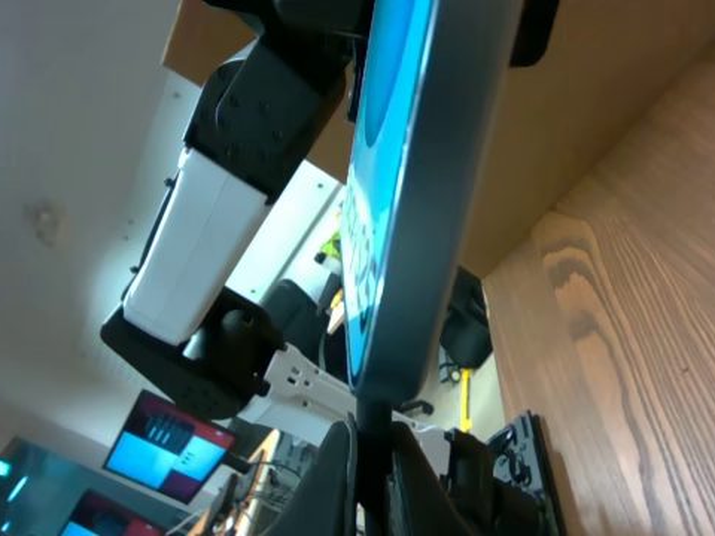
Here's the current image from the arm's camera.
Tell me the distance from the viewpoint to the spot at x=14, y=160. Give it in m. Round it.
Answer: 3.13 m.
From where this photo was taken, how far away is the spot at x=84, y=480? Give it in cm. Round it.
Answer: 415 cm.
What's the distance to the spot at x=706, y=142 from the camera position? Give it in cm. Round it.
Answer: 61 cm.
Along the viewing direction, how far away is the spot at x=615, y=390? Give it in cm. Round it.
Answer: 54 cm.
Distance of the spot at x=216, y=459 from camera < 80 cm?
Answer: Nope.
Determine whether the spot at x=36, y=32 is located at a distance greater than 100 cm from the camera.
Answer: Yep.
